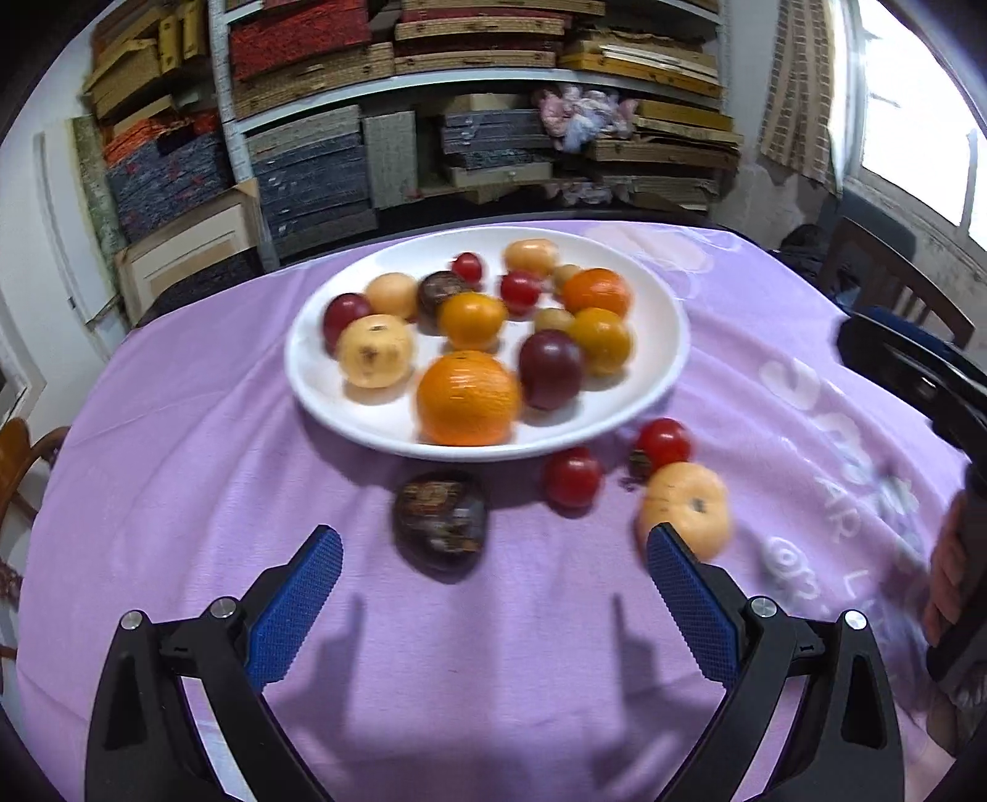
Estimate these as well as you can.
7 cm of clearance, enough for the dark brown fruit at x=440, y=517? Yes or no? yes
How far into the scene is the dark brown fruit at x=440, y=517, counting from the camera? 14.7 cm
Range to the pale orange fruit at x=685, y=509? 13.4 cm
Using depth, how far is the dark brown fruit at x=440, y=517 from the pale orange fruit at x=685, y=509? 9.9 cm
